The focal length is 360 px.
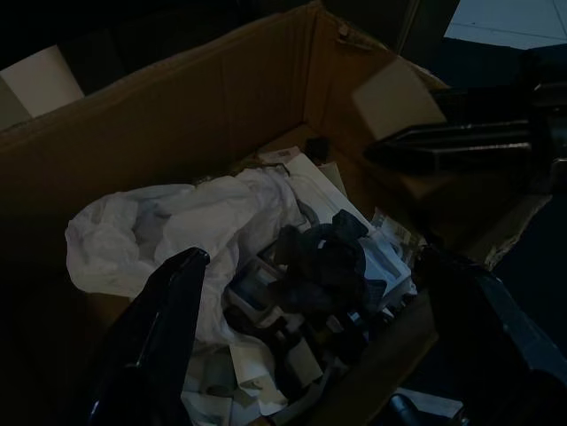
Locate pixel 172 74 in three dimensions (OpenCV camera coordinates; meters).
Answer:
(-0.108, -0.127, 0.341)

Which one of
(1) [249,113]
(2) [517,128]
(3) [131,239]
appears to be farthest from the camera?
(1) [249,113]

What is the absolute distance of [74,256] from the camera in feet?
0.970

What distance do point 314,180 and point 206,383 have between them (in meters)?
0.237

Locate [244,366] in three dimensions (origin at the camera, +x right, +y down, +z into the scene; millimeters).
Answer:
(-40, 147, 343)

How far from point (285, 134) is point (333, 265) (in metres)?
0.271

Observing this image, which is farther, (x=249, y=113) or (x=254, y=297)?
(x=249, y=113)

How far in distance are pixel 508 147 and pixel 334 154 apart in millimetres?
372

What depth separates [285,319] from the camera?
349 mm

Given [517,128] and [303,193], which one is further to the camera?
[303,193]

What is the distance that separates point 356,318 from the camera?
35.5 centimetres

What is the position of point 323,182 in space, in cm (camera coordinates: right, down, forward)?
(4.2, -3.2, 41.8)

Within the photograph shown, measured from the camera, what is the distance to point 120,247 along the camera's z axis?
28.5cm

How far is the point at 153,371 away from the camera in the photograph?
0.068 m

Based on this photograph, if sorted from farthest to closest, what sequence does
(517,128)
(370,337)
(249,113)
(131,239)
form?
(249,113) > (370,337) > (131,239) > (517,128)

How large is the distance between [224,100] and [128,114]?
11.1 cm

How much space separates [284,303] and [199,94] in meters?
0.227

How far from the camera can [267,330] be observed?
13.69 inches

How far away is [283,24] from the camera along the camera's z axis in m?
0.395

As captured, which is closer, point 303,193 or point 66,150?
point 66,150

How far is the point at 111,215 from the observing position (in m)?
0.313

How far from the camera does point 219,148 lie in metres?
0.458

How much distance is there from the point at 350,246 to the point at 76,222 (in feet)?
0.805
